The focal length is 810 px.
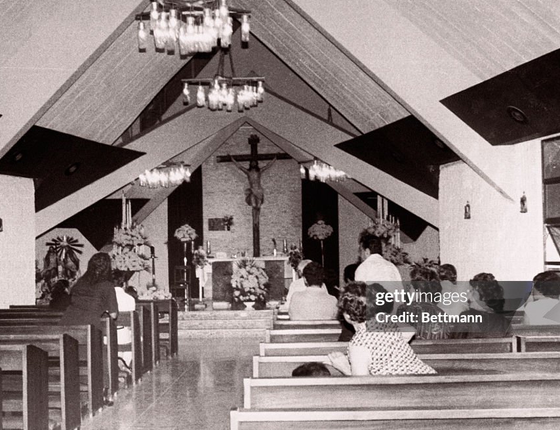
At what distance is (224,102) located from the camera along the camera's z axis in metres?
10.3

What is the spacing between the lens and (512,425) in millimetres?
3266

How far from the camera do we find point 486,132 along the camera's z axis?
9.42m

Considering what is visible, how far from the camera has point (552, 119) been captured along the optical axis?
318 inches

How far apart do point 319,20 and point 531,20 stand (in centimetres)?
282

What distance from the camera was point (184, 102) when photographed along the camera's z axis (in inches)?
459

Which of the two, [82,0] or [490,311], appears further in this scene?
[82,0]

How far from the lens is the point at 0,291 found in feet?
36.8

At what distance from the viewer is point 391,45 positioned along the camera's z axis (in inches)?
360

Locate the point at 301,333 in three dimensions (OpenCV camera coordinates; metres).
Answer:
(0.16, 0.88, 5.96)

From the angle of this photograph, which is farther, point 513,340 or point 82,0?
point 82,0

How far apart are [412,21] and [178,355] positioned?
16.1 feet

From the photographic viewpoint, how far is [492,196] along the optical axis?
10180mm

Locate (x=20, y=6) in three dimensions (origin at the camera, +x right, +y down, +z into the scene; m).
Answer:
(-2.56, -2.06, 8.08)

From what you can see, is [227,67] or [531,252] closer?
[531,252]

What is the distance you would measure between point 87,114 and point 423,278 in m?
6.48

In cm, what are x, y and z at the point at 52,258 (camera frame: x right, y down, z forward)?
(-477, 92, 1712)

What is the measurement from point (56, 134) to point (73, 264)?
22.1 ft

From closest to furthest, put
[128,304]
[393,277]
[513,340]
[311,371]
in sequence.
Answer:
[311,371] < [513,340] < [393,277] < [128,304]

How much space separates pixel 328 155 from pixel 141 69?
13.8ft

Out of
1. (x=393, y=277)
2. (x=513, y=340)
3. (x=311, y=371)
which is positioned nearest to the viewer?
(x=311, y=371)

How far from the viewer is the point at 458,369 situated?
16.2 ft

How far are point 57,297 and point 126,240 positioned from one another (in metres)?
3.02
